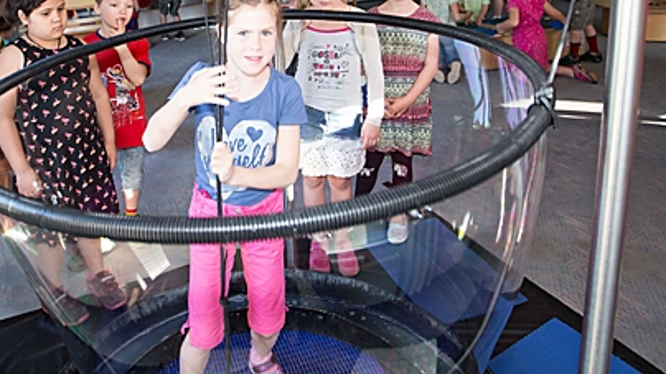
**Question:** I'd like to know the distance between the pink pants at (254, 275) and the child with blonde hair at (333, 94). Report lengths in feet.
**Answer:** ~2.8 ft

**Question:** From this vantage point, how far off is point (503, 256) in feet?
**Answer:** ~9.0 ft

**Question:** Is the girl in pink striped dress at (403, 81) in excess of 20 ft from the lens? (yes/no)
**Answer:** no

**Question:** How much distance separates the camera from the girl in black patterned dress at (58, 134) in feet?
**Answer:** ~12.0 ft

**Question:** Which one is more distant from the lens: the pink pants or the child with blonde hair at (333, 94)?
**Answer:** the child with blonde hair

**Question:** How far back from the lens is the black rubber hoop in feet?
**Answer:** ~7.3 ft

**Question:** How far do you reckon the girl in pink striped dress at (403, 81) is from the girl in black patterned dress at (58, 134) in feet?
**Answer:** ~3.8 ft

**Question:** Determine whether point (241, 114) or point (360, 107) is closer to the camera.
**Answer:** point (241, 114)

